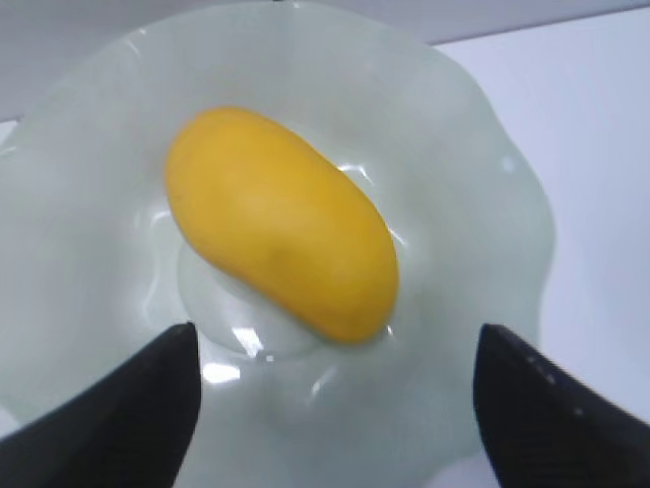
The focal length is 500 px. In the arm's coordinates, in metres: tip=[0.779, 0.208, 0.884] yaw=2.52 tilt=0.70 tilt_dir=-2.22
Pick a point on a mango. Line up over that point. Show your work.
Mango: pixel (269, 212)
Where the gripper would land: (325, 374)
Offset right in the image ≈ -0.022 m
Offset up in the image ≈ 0.055 m
Image right, in the arm's axes = (cos(yaw), sin(yaw)) = (cos(2.52), sin(2.52)) = (-0.813, 0.582)
Image up, in the arm's axes = (-sin(yaw), cos(yaw)) = (-0.582, -0.813)
Move = offset right × image right + offset up × image up = -0.022 × (-0.813, 0.582) + 0.055 × (-0.582, -0.813) = (-0.014, -0.058) m
Goal = tip + move = (0.779, 0.208) + (-0.014, -0.058) = (0.765, 0.150) m
Length of the move = √((-0.014)² + (-0.058)²) = 0.060 m
Lined up to begin with (within 0.02 m)? 0.060 ≥ 0.02, so no
